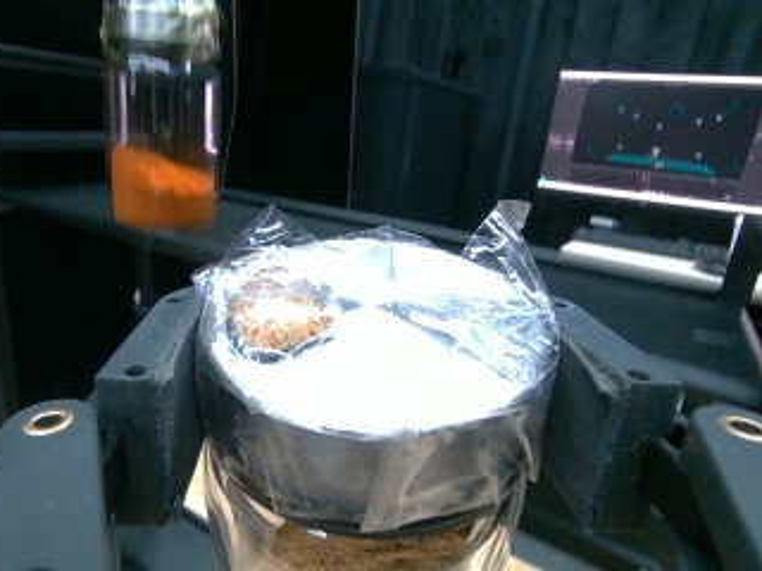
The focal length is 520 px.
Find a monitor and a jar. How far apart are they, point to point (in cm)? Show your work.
Monitor: at (672, 139), depth ≈ 163.2 cm
Jar: at (160, 32), depth ≈ 23.9 cm
Gap in the image plane ≈ 125.4 cm
Depth gap = 163.2 − 23.9 = 139.3 cm
Distance = √(gap in the image plane² + depth gap²) = √(125.4² + 139.3²) = 187.4 cm
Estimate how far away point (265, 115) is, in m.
1.381
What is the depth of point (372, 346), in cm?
7.8
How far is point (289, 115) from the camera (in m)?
1.350
